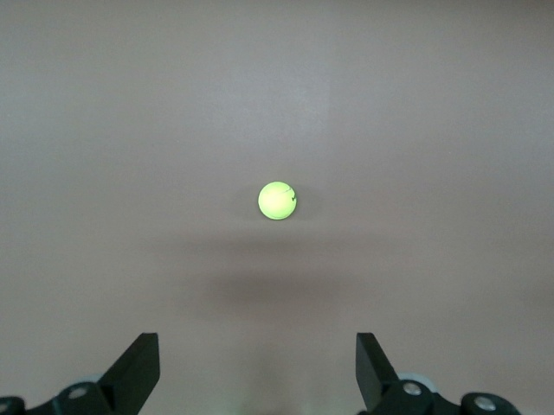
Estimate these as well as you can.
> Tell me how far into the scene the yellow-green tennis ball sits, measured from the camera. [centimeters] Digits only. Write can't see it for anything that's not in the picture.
54.7
